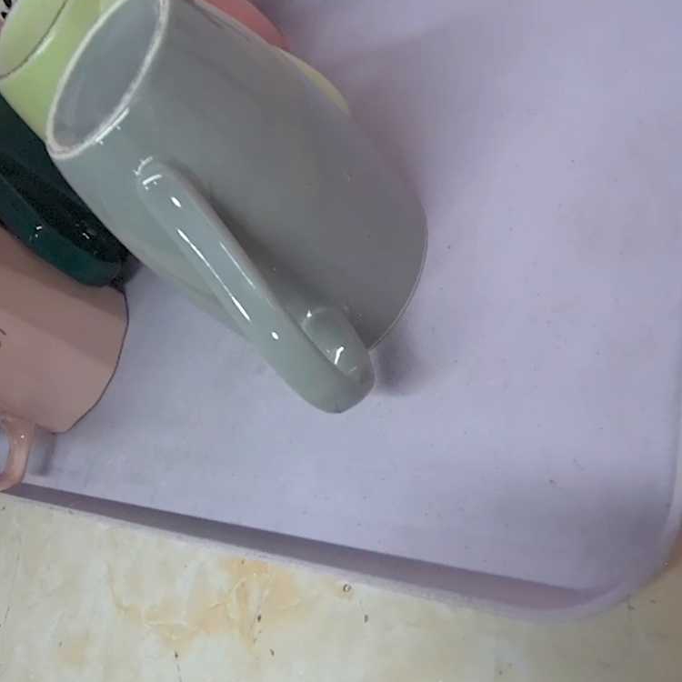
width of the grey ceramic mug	3 inches
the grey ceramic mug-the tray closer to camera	the grey ceramic mug
